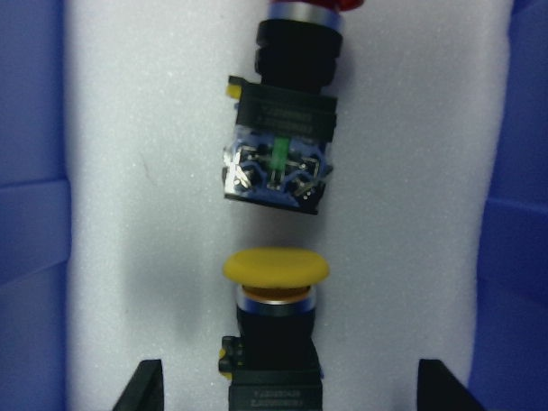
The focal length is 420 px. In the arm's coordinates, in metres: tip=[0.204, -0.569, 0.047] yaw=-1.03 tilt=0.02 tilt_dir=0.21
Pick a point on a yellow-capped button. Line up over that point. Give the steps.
Yellow-capped button: pixel (262, 268)
Going straight down, the gripper lands at: (294, 367)
Offset right in the image ≈ -0.012 m
Offset up in the image ≈ 0.041 m
Image right, in the arm's axes = (cos(yaw), sin(yaw)) = (cos(-1.03), sin(-1.03)) = (0.515, -0.857)
Image up, in the arm's axes = (-sin(yaw), cos(yaw)) = (0.857, 0.515)
Move = offset right × image right + offset up × image up = -0.012 × (0.515, -0.857) + 0.041 × (0.857, 0.515) = (0.029, 0.031) m
New position = tip + move = (0.204, -0.569) + (0.029, 0.031) = (0.233, -0.538) m
Distance to move = √(0.029² + 0.031²) = 0.042 m
Already lined up (within 0.02 m)? 0.042 ≥ 0.02, so no
